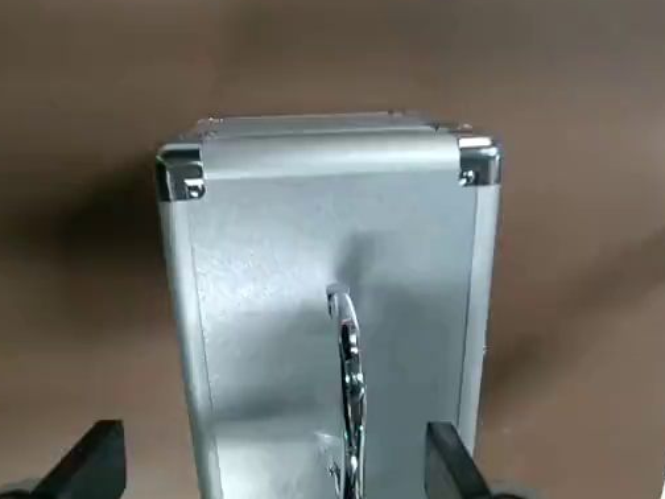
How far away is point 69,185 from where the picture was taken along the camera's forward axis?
0.361m

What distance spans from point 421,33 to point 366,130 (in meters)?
0.155

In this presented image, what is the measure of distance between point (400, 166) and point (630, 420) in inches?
16.62

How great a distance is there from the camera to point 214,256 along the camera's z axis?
0.748 feet

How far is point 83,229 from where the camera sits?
372mm

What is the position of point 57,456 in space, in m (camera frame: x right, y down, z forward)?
(-0.244, 0.183, 0.434)

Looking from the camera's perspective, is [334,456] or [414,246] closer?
[414,246]

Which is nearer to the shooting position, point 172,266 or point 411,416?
point 172,266

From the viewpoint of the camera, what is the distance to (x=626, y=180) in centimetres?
41.5

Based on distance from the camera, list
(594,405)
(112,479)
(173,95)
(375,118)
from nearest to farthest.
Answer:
1. (112,479)
2. (375,118)
3. (173,95)
4. (594,405)

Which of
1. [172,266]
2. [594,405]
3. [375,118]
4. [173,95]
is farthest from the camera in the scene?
[594,405]

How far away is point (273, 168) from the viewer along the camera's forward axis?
8.75 inches

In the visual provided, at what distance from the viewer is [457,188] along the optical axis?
0.235m

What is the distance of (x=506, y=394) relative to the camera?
470mm

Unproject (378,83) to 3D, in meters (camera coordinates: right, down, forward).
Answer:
(0.032, -0.117, 0.366)

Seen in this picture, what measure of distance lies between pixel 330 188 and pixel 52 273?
0.874 ft

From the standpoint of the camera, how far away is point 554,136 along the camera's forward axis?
0.396 m

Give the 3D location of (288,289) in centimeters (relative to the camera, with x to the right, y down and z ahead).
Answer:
(-2.1, 1.9, 23.8)

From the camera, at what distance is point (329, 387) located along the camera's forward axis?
0.256 m

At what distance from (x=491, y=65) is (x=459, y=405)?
24.1 centimetres

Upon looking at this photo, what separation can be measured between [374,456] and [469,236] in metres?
0.127

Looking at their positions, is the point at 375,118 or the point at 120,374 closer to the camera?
the point at 375,118

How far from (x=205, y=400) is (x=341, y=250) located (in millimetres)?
102
